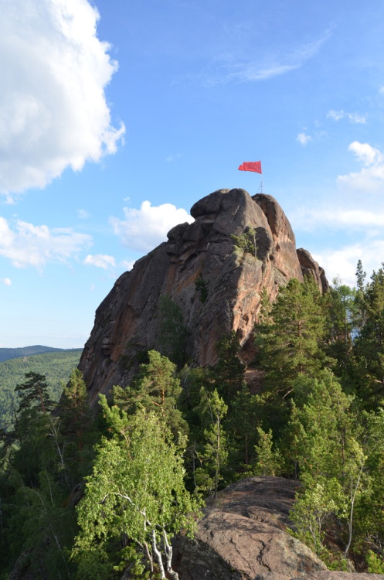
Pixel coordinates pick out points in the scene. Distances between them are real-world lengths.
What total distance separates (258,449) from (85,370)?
6066 centimetres

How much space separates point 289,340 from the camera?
3231cm

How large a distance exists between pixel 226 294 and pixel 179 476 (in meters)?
35.2

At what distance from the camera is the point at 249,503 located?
17.1 metres

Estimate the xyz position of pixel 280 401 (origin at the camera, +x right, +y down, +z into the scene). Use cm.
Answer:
(740, 939, 2978)

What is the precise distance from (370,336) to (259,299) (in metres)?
19.0

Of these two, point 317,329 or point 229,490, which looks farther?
point 317,329

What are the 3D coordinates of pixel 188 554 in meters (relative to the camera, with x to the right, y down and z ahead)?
(-0.15, 10.18, 13.63)

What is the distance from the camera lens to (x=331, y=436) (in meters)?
18.1

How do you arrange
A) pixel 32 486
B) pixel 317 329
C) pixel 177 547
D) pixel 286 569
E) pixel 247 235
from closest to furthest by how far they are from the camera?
pixel 286 569 → pixel 177 547 → pixel 317 329 → pixel 32 486 → pixel 247 235

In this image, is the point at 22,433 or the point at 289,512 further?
the point at 22,433

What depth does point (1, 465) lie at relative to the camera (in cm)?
6612

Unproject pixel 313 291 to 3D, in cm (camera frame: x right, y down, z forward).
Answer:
(1648, 26, 4812)

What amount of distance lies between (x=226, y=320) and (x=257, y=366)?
7253 mm

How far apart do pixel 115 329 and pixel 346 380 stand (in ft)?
165

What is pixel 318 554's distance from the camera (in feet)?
43.8

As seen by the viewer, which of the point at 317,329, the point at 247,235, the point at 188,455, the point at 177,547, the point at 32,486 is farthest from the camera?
the point at 247,235

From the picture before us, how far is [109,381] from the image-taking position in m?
62.2

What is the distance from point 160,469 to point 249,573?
175 inches

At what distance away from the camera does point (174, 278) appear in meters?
66.6

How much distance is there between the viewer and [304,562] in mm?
12078

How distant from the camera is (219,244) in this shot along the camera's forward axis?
196 ft

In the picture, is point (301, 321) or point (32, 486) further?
point (32, 486)
